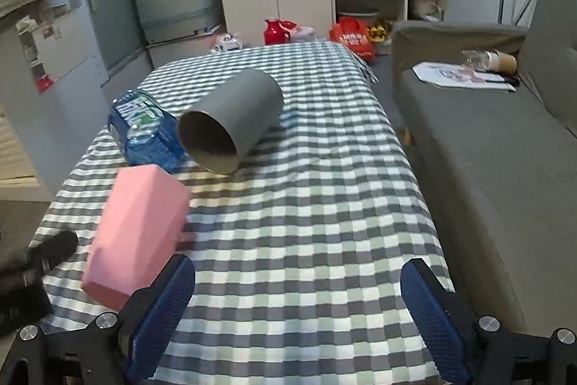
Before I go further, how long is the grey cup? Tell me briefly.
11.4 centimetres or so.
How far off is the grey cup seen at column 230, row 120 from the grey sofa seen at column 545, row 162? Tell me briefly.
They're about 70.9 centimetres apart.
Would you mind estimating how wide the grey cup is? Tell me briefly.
It measures about 6.5 centimetres.
